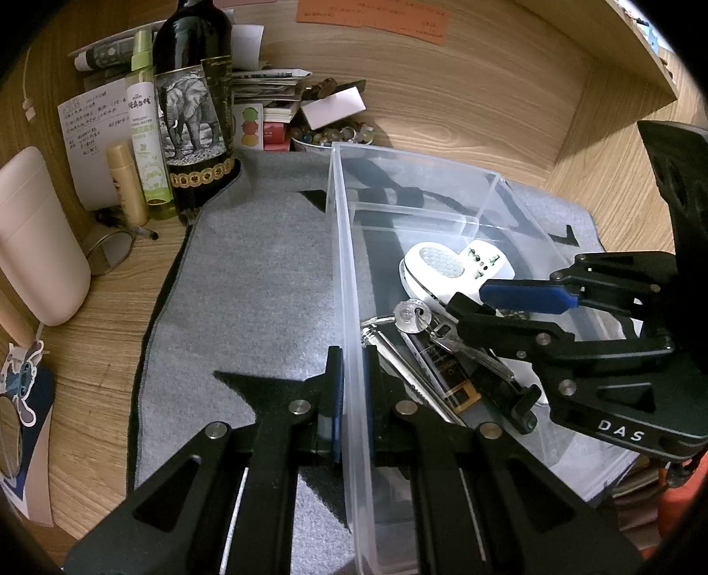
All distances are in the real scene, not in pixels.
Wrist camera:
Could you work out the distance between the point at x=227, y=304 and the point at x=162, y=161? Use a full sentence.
The actual distance between the point at x=227, y=304 and the point at x=162, y=161 is close to 169 mm.
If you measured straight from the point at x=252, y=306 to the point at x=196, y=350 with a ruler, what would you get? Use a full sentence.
The real-world distance between the point at x=252, y=306 and the point at x=196, y=350 is approximately 51 mm.
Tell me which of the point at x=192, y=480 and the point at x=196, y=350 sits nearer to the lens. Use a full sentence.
Between the point at x=192, y=480 and the point at x=196, y=350, the one closer to the camera is the point at x=192, y=480.
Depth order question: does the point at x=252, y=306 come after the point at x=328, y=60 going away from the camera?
No.
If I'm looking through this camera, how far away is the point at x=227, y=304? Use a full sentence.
The camera sees the point at x=227, y=304 at a depth of 178 mm.
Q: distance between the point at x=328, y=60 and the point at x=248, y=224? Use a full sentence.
The straight-line distance between the point at x=328, y=60 and the point at x=248, y=224 is 267 mm.
